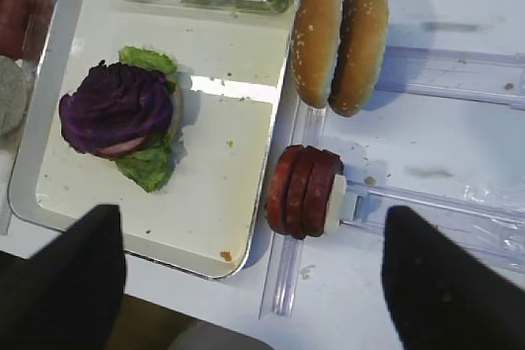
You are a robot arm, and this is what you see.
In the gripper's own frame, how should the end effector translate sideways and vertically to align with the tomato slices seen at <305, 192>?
Right: 3.6 centimeters, down: 9.7 centimeters.
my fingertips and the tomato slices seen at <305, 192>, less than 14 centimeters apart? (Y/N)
N.
